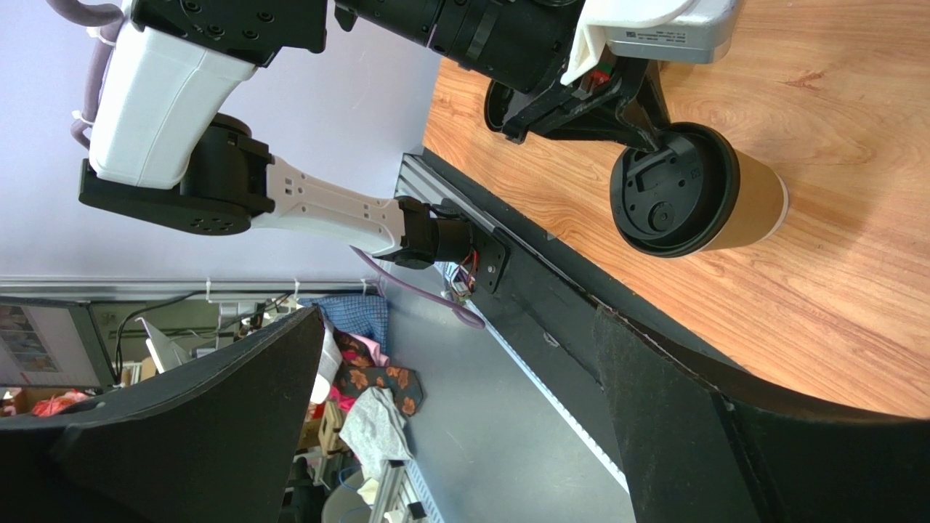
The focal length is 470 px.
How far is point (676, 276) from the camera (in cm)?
40.8
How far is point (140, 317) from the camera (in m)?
0.80
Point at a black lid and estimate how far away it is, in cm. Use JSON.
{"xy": [673, 184], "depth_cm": 29.3}
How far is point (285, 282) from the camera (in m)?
0.93
